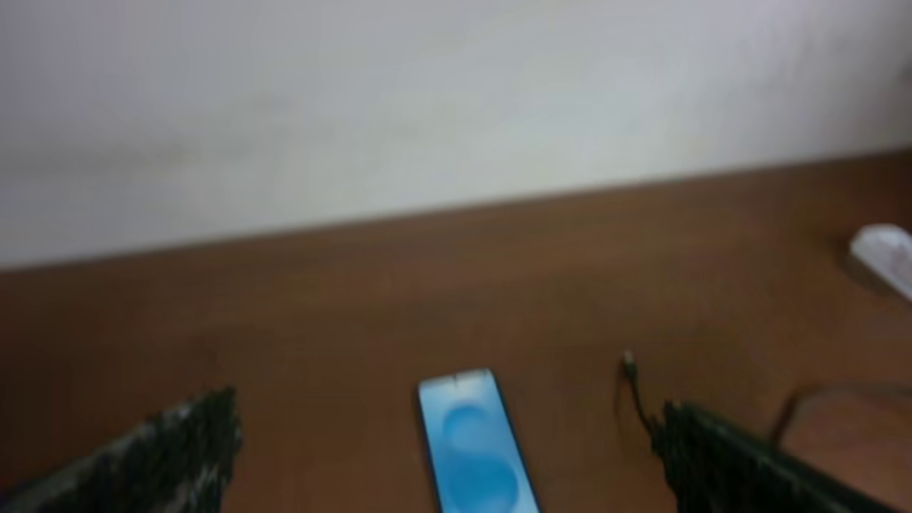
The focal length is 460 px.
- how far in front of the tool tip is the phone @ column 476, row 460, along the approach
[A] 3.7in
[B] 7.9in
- B
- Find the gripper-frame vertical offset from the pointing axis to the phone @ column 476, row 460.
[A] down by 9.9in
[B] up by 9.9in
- A
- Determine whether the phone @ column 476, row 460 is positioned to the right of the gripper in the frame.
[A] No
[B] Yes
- B
